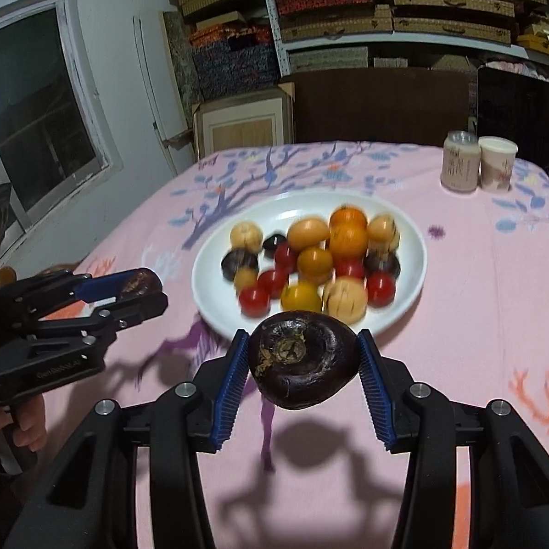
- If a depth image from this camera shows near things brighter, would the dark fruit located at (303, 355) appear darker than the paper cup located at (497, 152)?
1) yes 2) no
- 2) no
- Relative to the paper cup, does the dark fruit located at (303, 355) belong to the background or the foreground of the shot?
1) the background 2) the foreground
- 2) the foreground
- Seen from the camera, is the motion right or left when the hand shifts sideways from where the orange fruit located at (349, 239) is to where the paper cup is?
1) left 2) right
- 2) right
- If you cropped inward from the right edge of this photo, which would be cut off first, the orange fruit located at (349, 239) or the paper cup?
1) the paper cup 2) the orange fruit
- 1) the paper cup
